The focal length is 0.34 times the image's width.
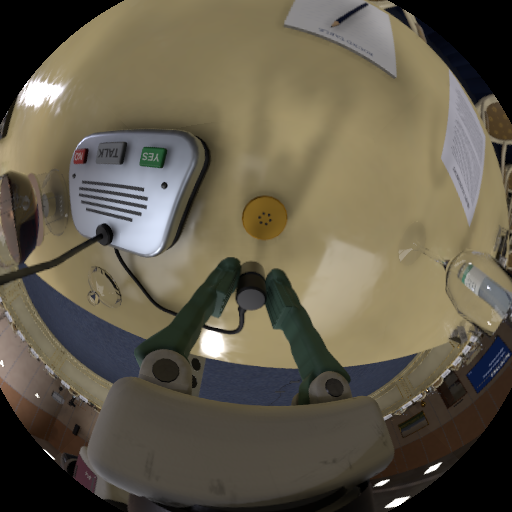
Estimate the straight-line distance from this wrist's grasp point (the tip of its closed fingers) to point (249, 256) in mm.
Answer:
44

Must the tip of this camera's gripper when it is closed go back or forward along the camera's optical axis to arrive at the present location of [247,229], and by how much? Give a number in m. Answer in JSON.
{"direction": "forward", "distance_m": 0.022}

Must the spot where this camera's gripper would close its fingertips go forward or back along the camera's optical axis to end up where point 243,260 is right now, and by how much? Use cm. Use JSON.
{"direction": "forward", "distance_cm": 4.2}

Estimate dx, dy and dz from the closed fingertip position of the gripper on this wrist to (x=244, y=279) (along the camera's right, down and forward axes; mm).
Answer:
(-4, -2, -17)

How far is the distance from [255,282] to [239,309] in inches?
1.57

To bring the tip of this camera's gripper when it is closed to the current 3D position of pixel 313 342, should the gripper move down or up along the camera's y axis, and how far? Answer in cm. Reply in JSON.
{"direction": "down", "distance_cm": 2.5}

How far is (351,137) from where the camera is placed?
0.410 ft

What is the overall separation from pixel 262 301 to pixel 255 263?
0.116ft

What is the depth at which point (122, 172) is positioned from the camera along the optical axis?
0.10 m

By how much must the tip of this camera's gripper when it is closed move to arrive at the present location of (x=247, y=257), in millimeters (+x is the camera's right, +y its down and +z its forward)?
(-5, -17, 40)

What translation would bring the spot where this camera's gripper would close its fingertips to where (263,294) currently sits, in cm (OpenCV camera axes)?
(0.8, 0.6, -2.5)

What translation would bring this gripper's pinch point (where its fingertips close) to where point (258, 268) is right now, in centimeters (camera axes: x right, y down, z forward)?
(0.6, -0.9, -0.3)

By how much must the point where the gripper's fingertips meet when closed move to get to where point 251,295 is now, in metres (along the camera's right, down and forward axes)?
(0.001, 0.007, -0.025)

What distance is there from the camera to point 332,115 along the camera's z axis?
116 mm

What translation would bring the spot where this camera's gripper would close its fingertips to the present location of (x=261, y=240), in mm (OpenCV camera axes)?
(9, -33, 33)

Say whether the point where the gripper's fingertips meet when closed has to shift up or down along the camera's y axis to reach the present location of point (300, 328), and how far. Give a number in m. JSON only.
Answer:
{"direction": "down", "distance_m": 0.021}

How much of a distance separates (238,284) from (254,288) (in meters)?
0.01

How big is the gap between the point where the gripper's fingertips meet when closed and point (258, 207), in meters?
0.06

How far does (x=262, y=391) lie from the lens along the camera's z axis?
1.80 metres

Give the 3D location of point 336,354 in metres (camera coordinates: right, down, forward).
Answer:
(0.147, 0.180, 0.259)
